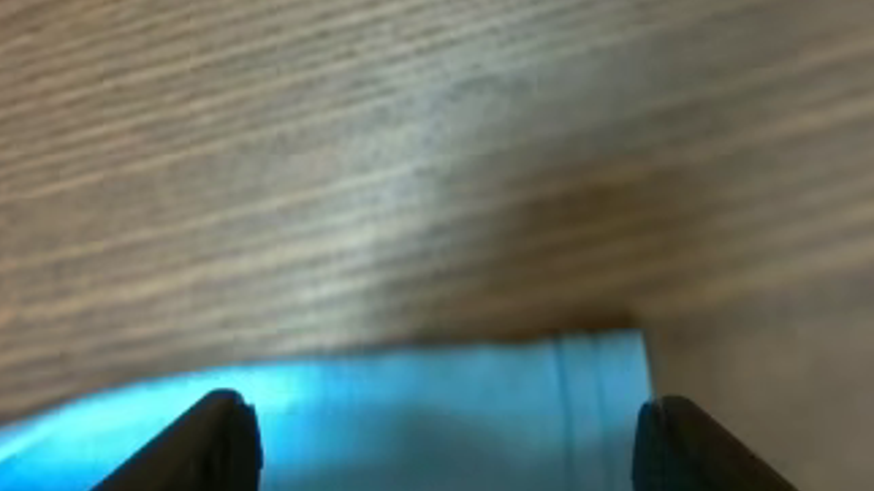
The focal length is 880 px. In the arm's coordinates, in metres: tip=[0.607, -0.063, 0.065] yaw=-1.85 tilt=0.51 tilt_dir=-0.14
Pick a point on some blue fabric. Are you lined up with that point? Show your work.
Blue fabric: pixel (446, 451)
Going straight down, the gripper lands at: (473, 332)
Gap right in the image ~ -0.004 m
Gap up in the image ~ -0.022 m
Image right, in the arm's axes = (cos(yaw), sin(yaw)) = (cos(-1.85), sin(-1.85)) = (-0.276, -0.961)
Image up, in the arm's axes = (-sin(yaw), cos(yaw)) = (0.961, -0.276)
Move = gap right * image right + gap up * image up = -0.004 * (-0.276, -0.961) + (-0.022) * (0.961, -0.276) = (-0.020, 0.010) m
Target = tip + move = (0.607, -0.063) + (-0.020, 0.010) = (0.587, -0.053) m
Length of the move = sqrt((-0.020)**2 + 0.010**2) = 0.022 m
Lined up (within 0.02 m)? 0.022 >= 0.02, so no
